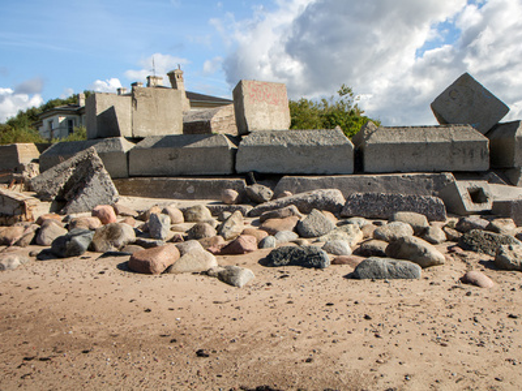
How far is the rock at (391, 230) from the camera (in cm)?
390.8
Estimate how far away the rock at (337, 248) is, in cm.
356.4
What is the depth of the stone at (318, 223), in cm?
413.7
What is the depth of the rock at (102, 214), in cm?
472.9
